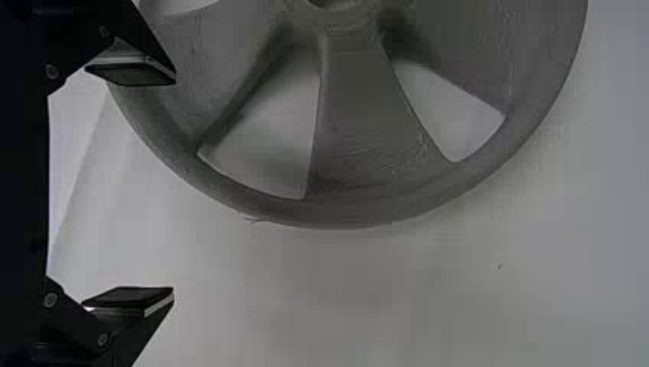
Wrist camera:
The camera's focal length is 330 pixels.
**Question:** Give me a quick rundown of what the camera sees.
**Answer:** A large spoked wheel-shaped part sits on a pale, mostly plain surface, cut off by the top of the frame. Two gripper fingers reach in from the left edge, held apart with nothing between their pads.

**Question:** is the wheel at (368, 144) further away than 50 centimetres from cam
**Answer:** no

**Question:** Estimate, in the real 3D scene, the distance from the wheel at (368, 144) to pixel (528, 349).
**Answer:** 17.3 centimetres

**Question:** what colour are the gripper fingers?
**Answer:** Mostly black

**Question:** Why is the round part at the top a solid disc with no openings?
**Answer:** It isn't solid; it has open gaps between its spokes.

